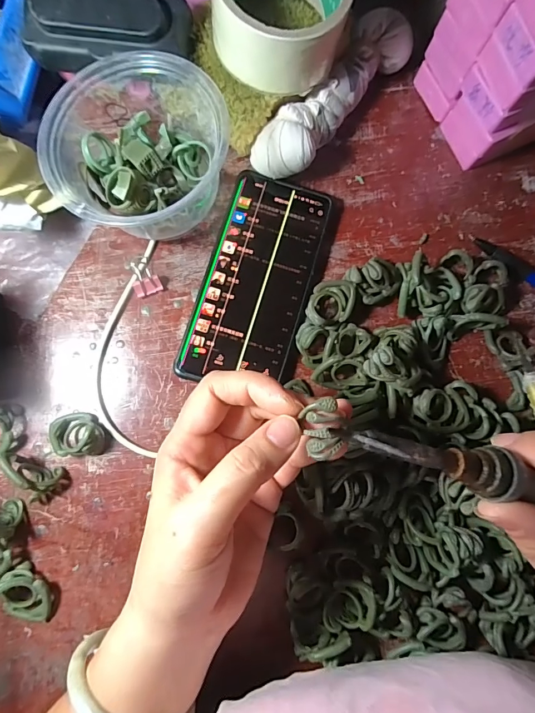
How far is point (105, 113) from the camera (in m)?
0.228
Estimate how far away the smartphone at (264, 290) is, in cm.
28.4
